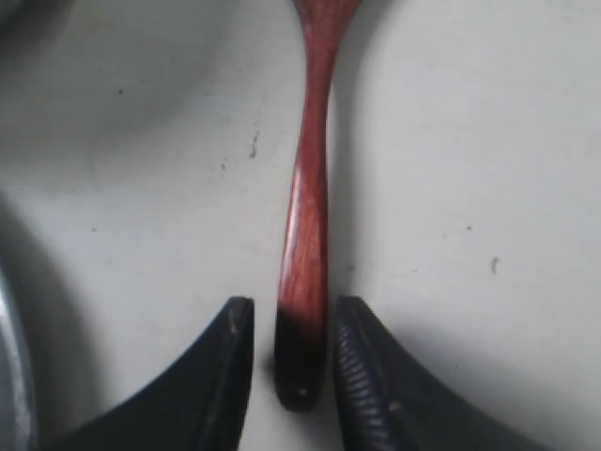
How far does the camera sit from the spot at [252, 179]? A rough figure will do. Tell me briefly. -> The spot at [252, 179] appears at a camera distance of 15 cm.
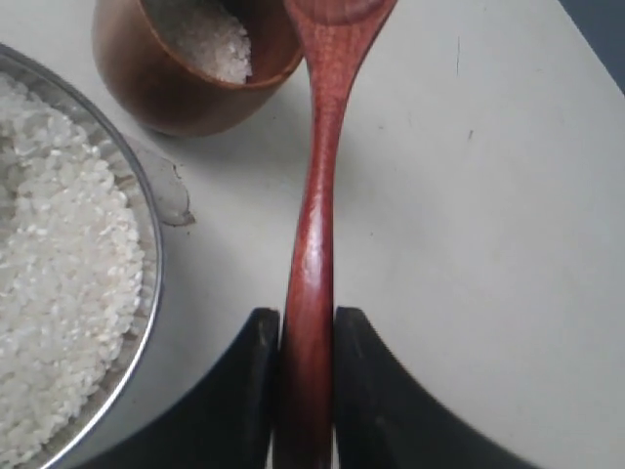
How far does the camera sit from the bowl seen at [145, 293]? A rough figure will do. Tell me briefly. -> The bowl seen at [145, 293] appears at a camera distance of 16 cm.
